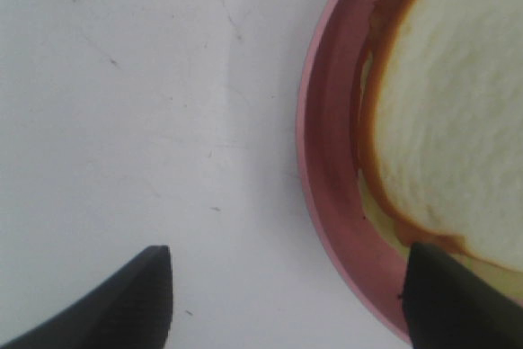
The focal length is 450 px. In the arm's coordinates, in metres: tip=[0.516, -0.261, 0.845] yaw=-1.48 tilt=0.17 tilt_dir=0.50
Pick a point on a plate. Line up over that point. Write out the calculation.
Plate: at (327, 187)
Spot straight below the gripper: (296, 184)
Error right in the picture ≈ 0.013 m
Error up in the picture ≈ 0.004 m
Picture right, in the arm's axes = (cos(yaw), sin(yaw)) = (cos(-1.48), sin(-1.48)) = (0.091, -0.996)
Picture up, in the arm's axes = (-sin(yaw), cos(yaw)) = (0.996, 0.091)
Move = error right × picture right + error up × picture up = 0.013 × (0.091, -0.996) + 0.004 × (0.996, 0.091) = (0.005, -0.013) m
New position = tip + move = (0.516, -0.261) + (0.005, -0.013) = (0.521, -0.274) m
Length of the move = √(0.005² + (-0.013)²) = 0.014 m
Lined up before moving (within 0.02 m)? 0.014 < 0.02, so yes
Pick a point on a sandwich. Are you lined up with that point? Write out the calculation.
Sandwich: at (485, 115)
Spot straight below the gripper: (296, 184)
Error right in the picture ≈ 0.064 m
Error up in the picture ≈ 0.040 m
Picture right, in the arm's axes = (cos(yaw), sin(yaw)) = (cos(-1.48), sin(-1.48)) = (0.091, -0.996)
Picture up, in the arm's axes = (-sin(yaw), cos(yaw)) = (0.996, 0.091)
Move = error right × picture right + error up × picture up = 0.064 × (0.091, -0.996) + 0.040 × (0.996, 0.091) = (0.046, -0.060) m
New position = tip + move = (0.516, -0.261) + (0.046, -0.060) = (0.562, -0.321) m
Length of the move = √(0.046² + (-0.060)²) = 0.076 m
Lined up (within 0.02 m)? 0.076 ≥ 0.02, so no
